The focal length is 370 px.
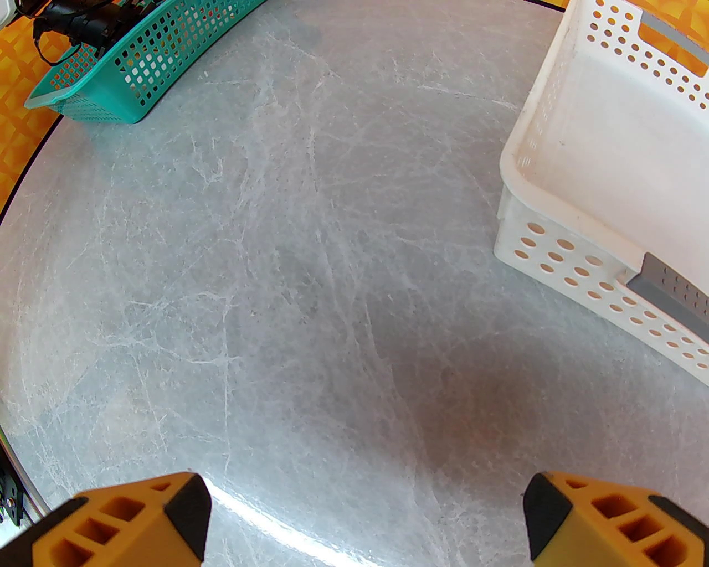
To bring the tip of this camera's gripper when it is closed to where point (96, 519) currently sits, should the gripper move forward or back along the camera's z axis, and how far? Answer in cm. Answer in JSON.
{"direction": "back", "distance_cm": 3.4}

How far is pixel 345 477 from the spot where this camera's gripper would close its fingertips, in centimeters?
9.7

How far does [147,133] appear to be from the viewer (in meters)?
0.29

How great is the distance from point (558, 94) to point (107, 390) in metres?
0.39

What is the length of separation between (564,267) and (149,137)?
0.36 metres

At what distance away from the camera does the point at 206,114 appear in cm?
28.0

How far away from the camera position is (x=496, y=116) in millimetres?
227

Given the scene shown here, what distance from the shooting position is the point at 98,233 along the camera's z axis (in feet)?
0.87

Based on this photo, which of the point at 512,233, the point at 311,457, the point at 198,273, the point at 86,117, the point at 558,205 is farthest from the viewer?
the point at 86,117

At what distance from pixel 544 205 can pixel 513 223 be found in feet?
0.12

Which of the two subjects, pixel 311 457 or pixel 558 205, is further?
pixel 311 457

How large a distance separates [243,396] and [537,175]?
0.22m

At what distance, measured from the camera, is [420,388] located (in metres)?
0.19

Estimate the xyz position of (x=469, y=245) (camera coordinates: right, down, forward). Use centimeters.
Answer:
(6.2, -3.4, 20.2)

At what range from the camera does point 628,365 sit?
0.544ft

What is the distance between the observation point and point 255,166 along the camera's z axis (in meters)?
0.25

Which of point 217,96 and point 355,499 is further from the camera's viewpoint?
point 217,96

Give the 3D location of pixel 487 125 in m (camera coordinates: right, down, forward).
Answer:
(0.089, -0.126, 0.225)

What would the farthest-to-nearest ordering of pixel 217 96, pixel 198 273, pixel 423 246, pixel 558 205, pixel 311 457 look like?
pixel 217 96 > pixel 198 273 > pixel 423 246 > pixel 311 457 > pixel 558 205

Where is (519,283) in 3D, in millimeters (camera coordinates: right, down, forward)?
(88, -12, 191)

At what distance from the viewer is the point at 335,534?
0.557ft

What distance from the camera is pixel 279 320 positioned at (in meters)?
0.21

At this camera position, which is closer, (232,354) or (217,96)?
(232,354)

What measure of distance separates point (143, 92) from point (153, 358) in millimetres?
261

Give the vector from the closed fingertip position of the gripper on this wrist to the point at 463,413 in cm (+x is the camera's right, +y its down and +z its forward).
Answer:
(5.0, 0.5, 8.8)

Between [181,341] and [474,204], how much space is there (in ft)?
0.66

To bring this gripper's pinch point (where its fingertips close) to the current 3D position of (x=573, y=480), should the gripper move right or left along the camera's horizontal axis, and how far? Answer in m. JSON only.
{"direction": "right", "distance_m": 0.056}
